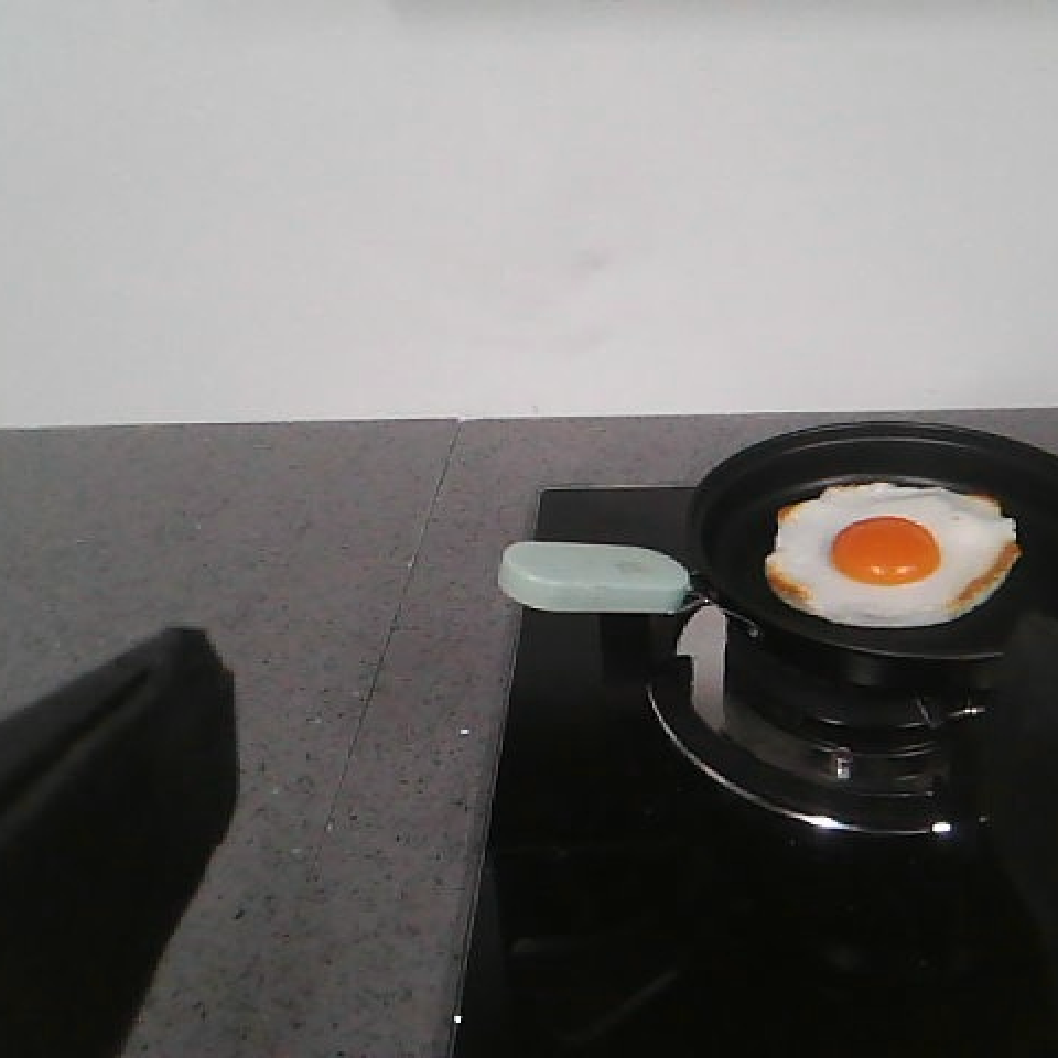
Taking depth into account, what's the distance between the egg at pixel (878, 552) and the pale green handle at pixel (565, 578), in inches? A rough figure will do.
Close to 5 in.

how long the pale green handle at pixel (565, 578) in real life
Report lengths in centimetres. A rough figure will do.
It measures roughly 6 cm.

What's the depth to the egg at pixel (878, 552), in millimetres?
Looks like 409 mm.

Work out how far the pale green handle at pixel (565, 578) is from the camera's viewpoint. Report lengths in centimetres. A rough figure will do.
It's roughly 33 cm from the lens.

